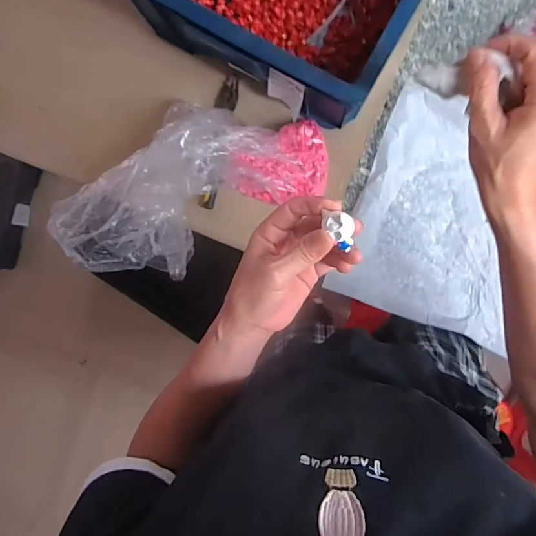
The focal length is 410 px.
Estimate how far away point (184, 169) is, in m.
0.486
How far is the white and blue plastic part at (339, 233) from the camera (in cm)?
30.1
